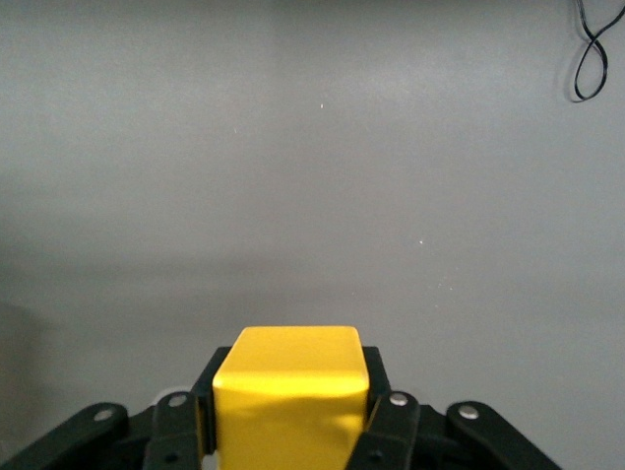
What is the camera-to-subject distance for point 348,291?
566mm

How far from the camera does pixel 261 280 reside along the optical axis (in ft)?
1.860

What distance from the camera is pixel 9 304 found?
593 mm

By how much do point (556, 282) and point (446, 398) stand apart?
0.245 m

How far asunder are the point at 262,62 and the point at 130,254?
33.4 centimetres

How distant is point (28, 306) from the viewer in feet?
1.943

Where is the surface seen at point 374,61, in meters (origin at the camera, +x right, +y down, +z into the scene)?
(0.080, -0.225, 0.493)

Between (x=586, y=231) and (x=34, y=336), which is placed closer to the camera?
(x=586, y=231)

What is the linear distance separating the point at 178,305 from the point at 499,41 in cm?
57.7

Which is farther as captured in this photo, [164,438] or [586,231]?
[586,231]

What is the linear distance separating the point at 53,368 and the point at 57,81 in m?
0.443

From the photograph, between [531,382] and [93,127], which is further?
[531,382]

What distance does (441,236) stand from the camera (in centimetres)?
54.1

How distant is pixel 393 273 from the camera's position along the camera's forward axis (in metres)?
0.557

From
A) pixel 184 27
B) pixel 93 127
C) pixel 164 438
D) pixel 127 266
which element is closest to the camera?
pixel 164 438

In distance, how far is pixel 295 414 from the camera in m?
0.115

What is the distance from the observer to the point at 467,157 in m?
0.515

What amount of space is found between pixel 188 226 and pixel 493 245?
1.444 ft

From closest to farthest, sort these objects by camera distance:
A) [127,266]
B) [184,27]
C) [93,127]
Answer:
[184,27], [93,127], [127,266]

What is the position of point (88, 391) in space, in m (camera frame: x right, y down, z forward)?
(-0.370, 0.258, 0.623)

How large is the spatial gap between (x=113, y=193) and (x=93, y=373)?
0.302 meters

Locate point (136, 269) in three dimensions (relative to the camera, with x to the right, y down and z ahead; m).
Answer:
(-0.265, 0.052, 0.571)

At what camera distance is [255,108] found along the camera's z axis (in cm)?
51.2
